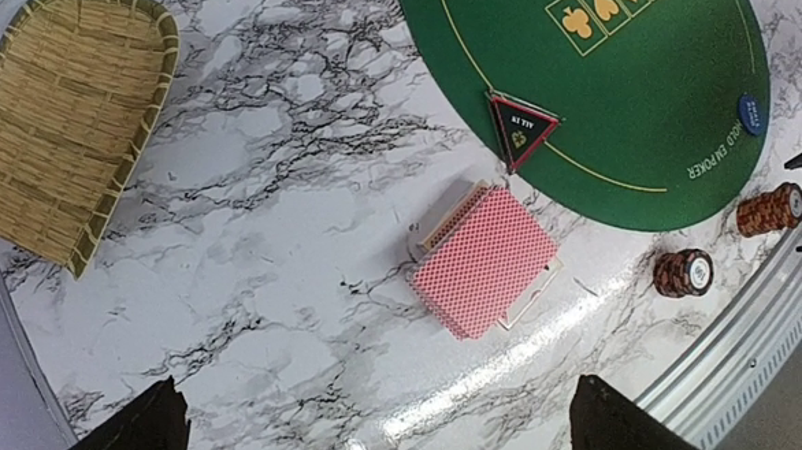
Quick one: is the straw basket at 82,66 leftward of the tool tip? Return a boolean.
True
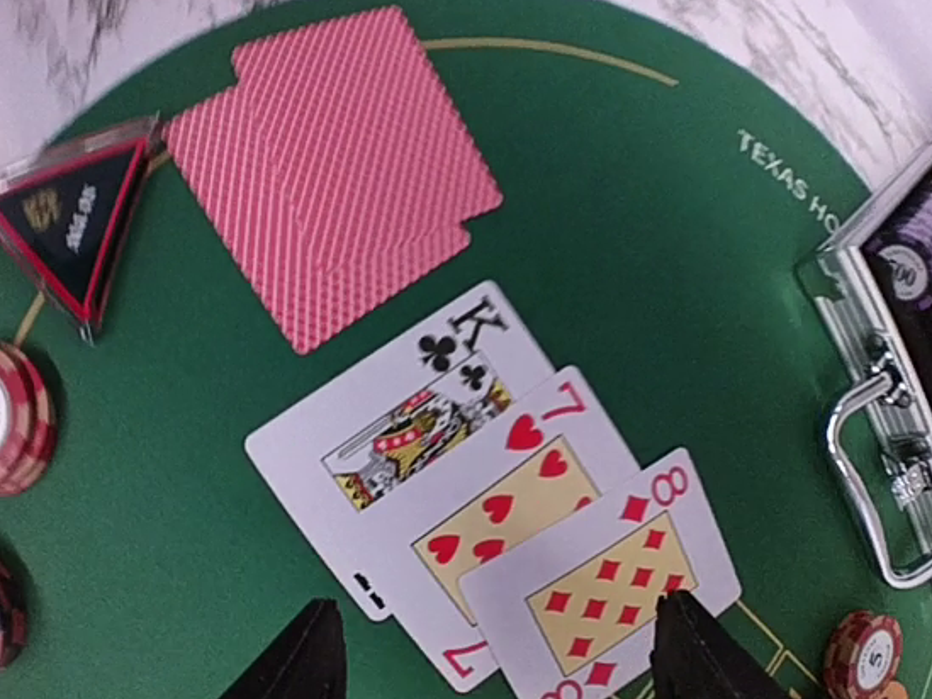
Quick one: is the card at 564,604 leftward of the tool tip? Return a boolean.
False
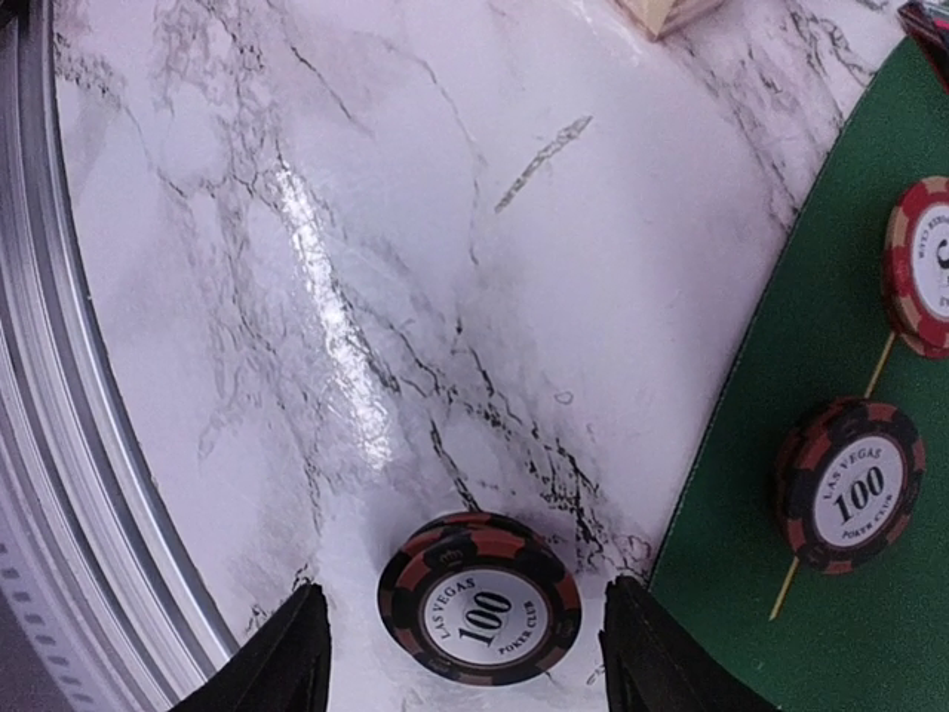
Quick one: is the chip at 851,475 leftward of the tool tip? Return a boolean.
False
